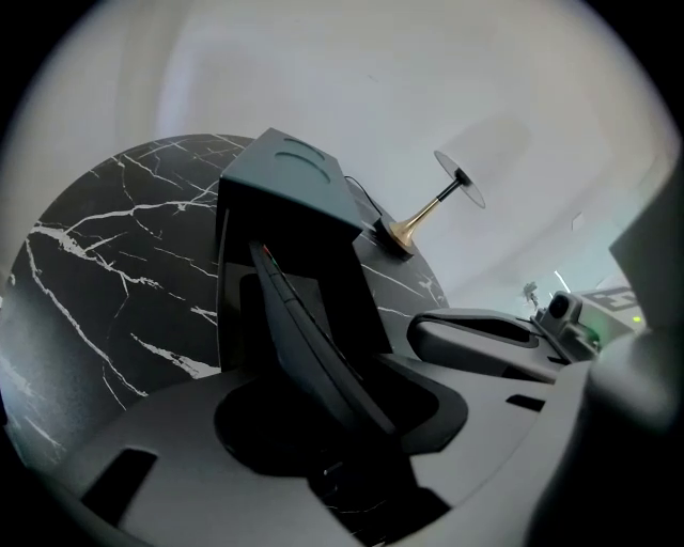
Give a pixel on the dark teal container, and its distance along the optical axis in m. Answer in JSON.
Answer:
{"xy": [289, 175], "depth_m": 0.157}

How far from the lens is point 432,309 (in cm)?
33.3

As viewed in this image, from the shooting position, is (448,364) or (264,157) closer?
(448,364)

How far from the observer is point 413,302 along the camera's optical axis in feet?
0.980

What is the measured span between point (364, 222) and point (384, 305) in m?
0.209

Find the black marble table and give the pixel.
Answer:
(97, 267)

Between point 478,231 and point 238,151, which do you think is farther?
point 478,231

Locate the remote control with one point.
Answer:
(305, 331)

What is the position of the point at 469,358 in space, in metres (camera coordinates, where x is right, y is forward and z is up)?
(0.071, 0.070, -0.047)

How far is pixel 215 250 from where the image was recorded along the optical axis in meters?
0.138

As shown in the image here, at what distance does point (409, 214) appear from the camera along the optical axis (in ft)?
1.772

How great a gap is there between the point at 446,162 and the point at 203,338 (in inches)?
17.84

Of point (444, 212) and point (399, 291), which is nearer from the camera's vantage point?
point (399, 291)

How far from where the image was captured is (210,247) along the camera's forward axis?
0.445ft

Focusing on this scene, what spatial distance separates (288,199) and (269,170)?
1.94 inches

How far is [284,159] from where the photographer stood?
17.7 cm

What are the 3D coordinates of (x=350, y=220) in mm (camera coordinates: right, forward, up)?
(9, 171, 59)

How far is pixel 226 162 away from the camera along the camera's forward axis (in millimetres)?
212

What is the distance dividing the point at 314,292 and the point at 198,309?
11.8cm

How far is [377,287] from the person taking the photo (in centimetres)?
25.7
